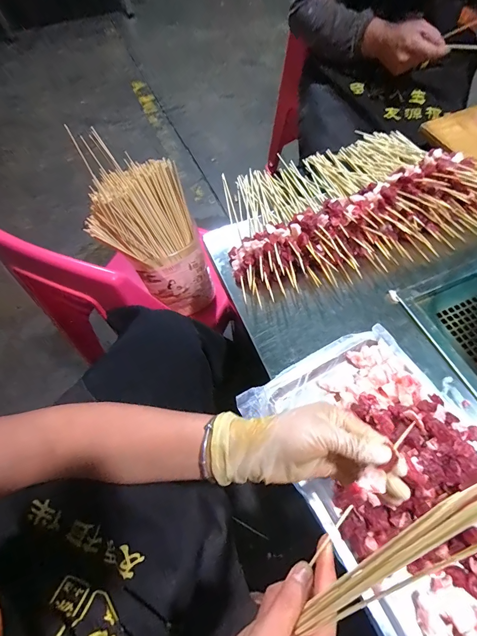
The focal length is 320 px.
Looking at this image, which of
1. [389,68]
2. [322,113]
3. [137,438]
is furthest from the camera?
[322,113]

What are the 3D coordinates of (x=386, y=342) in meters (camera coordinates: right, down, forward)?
(0.197, 0.033, 0.429)

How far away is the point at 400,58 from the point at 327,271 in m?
0.578

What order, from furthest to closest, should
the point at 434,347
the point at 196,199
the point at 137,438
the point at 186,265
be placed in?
the point at 196,199 > the point at 186,265 > the point at 434,347 > the point at 137,438

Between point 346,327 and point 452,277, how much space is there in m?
0.185

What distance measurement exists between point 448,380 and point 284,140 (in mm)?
1189

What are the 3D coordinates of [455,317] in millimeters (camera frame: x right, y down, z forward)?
(324, -1, 481)

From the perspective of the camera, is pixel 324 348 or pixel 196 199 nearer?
pixel 324 348

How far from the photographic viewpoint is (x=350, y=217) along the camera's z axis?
0.483 m

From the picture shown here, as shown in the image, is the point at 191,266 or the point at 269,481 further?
the point at 191,266

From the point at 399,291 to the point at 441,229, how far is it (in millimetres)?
138

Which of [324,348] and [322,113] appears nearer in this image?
[324,348]

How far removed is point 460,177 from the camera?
492mm

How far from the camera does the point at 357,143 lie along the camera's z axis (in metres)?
0.665

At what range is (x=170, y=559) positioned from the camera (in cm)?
41.9

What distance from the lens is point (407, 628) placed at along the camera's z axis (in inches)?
11.90

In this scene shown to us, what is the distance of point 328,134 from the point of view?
32.98 inches

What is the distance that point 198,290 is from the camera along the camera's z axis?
680 mm

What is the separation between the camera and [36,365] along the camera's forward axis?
3.646 ft

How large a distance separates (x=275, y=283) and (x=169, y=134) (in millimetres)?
1518

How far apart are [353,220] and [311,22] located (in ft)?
2.092

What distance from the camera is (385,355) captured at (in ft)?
1.388

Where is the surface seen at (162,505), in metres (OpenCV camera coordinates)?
(-0.101, 0.250, 0.428)
